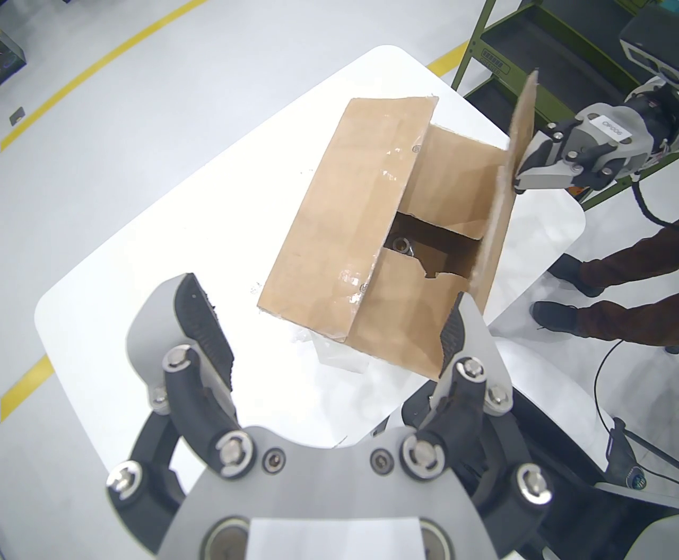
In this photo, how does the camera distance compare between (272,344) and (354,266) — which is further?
(272,344)

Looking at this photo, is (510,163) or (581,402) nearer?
(510,163)

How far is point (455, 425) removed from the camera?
67 millimetres

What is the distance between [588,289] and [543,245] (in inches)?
34.18

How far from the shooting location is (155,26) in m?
1.45

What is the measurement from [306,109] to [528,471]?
639 millimetres

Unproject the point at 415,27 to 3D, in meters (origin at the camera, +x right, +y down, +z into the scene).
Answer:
(0.493, -1.482, 1.366)

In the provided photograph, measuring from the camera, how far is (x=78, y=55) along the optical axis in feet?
4.73

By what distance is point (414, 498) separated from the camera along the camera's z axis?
0.05 metres

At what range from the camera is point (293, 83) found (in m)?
1.31

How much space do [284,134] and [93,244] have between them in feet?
4.09

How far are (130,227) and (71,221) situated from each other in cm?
116.4

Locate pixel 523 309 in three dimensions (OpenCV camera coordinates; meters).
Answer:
(0.824, 0.115, 1.046)

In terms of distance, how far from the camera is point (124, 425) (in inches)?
16.78

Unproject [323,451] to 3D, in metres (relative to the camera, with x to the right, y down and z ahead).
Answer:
(-0.001, 0.041, 0.060)

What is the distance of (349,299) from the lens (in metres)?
0.26

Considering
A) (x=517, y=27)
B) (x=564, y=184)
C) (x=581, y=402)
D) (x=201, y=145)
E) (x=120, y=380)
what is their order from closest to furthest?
(x=564, y=184)
(x=120, y=380)
(x=581, y=402)
(x=517, y=27)
(x=201, y=145)

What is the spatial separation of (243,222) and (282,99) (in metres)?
1.17

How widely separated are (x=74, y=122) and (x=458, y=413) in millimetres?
2193

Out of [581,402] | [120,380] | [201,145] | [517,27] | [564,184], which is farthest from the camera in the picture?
[201,145]

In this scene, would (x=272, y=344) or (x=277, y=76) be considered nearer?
(x=272, y=344)

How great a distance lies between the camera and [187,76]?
4.427ft

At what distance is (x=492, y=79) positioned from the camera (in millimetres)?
1066
